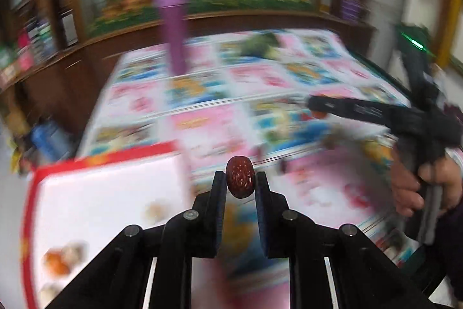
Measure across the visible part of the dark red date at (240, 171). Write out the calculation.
Physical size ≈ 2.8 cm
Edges: (239, 155), (242, 198)
Size in the image = √((242 - 239)² + (198 - 155)²) = 43 px
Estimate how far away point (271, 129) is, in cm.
32.0
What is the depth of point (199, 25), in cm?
116.0
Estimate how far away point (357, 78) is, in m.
0.475
